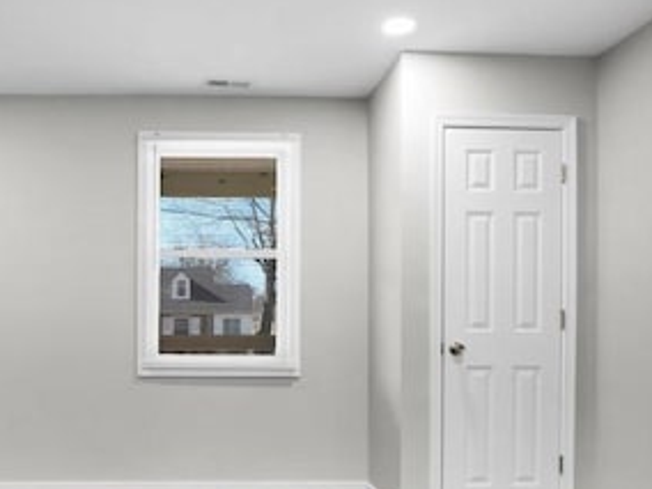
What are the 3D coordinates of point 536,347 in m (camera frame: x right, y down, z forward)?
(1.06, 0.55, 3.88)

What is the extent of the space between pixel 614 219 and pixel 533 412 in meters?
1.04

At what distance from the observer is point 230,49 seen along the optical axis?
3.69m

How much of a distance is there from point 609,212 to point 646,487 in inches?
53.6

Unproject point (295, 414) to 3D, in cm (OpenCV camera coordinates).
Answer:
(-20, 103, 427)

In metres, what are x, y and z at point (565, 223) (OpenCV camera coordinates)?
(1.20, -0.08, 3.97)

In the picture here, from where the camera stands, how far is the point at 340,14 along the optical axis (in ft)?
11.1

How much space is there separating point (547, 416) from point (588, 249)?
89 cm

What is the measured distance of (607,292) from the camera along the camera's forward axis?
153 inches

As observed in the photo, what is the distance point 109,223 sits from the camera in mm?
4234

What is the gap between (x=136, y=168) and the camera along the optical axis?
429cm

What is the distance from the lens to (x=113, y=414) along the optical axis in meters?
4.09

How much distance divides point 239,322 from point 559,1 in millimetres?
2342

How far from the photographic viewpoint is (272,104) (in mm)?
4470

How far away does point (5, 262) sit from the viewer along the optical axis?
4091mm

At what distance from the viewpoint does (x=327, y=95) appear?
14.7 feet

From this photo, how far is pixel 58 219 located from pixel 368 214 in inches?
73.6

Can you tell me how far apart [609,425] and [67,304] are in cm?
303
